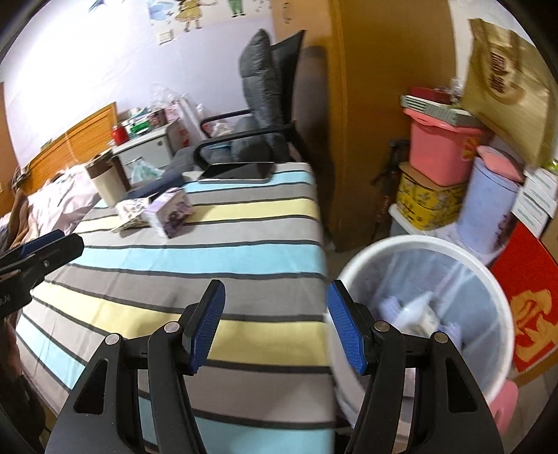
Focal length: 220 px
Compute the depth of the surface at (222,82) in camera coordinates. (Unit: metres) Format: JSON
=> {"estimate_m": 1.002}
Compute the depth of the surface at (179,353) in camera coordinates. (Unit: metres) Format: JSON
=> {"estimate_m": 0.063}
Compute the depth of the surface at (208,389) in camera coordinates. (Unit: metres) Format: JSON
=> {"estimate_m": 0.141}
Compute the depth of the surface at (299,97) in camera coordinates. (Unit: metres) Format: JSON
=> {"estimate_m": 0.770}
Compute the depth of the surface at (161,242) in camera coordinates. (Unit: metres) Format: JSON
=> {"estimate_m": 0.299}
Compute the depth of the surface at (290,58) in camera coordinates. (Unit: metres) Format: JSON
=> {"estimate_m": 0.440}
